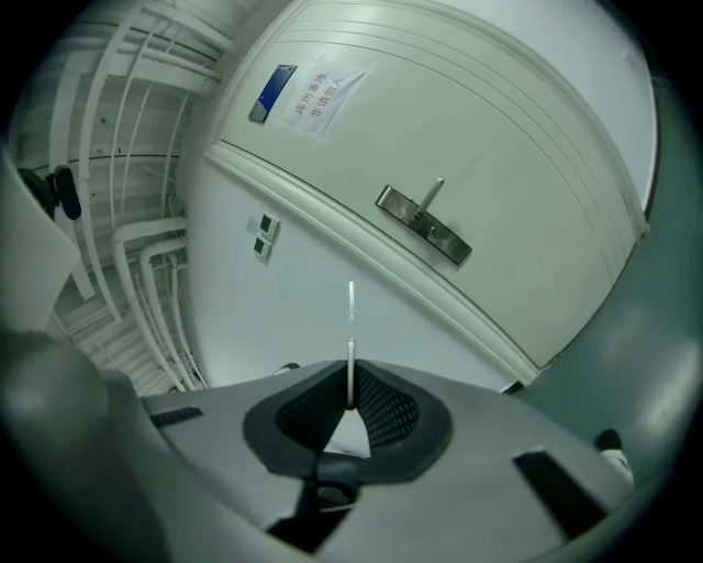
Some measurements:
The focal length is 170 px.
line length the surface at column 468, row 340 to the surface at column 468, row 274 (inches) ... 10.6
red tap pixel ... No red tap in this image
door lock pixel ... column 425, row 225
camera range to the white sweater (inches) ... Not in view
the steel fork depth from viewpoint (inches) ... No steel fork in view
